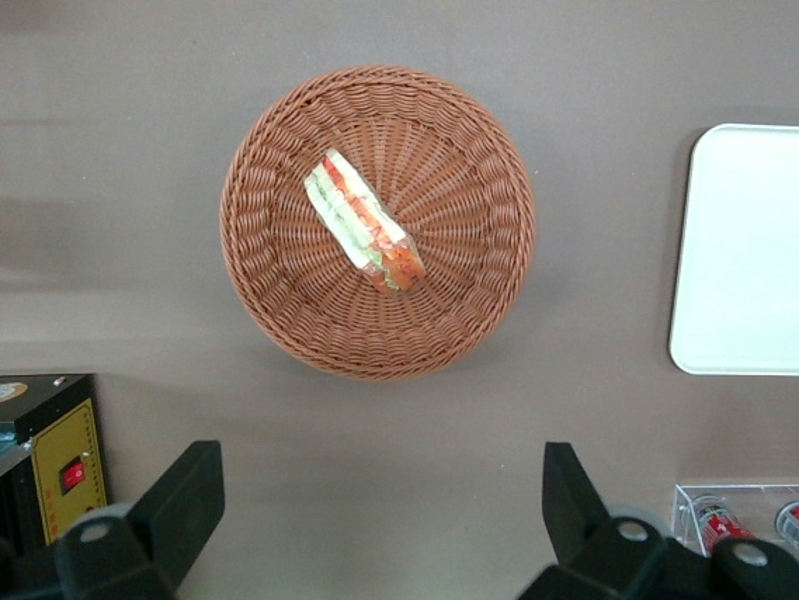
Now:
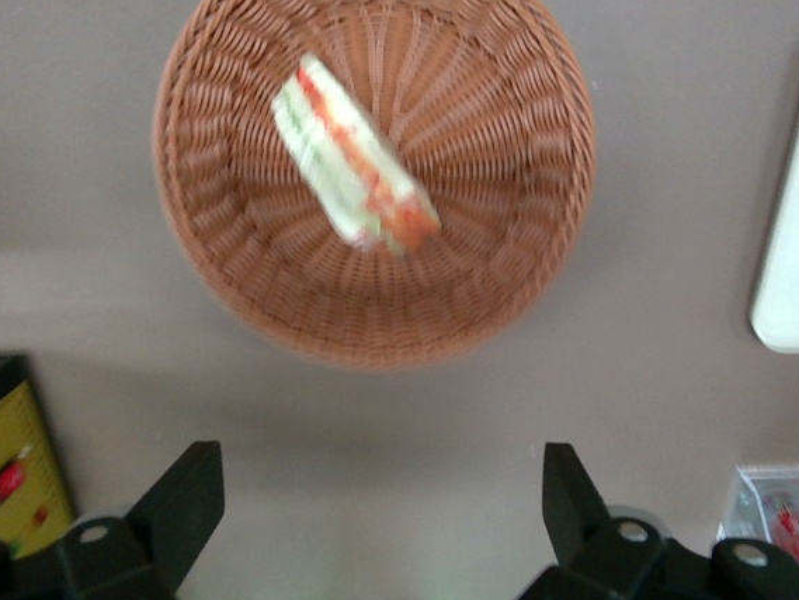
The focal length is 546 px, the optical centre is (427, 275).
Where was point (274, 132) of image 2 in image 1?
[304, 202]
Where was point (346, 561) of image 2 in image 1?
[342, 573]
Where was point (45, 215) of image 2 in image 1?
[125, 263]
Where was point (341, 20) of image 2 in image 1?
[356, 126]
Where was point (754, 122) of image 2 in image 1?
[655, 200]
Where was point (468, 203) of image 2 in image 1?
[446, 256]
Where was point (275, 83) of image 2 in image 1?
[307, 168]
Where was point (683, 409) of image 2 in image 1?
[624, 429]
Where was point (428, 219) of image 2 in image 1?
[417, 262]
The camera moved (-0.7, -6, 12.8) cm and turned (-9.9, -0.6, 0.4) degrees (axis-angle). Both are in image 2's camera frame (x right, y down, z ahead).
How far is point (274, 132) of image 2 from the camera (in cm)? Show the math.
Match in image 1: (304, 202)
Lens distortion: small
Without the rotation = (304, 202) rotated by (9.9, 0.6, -0.4) degrees = (304, 104)
Disparity in x = 304 - 274 = 30 px
Pixels from centre = 304 - 427 = -123 px
Depth = (focal length × move right - pixels from centre × move ahead) / disparity = (546 × (-0.7) - (-123) × 12.8) / 30 = (-382.2 - (-1574.4)) / 30 = 1192.2 / 30 = 39.7 cm
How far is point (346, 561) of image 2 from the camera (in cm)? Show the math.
Match in image 1: (342, 573)
Lens distortion: small
Without the rotation = (342, 573) rotated by (9.9, 0.6, -0.4) degrees = (355, 460)
Disparity in y = 460 - 561 = -101 px
Pixels from centre = 460 - 275 = 185 px
Depth = (focal length × move down - pixels from centre × move ahead) / disparity = (546 × (-6) - 185 × 12.8) / (-101) = (-3276 - 2368) / (-101) = -5644 / (-101) = 55.9 cm
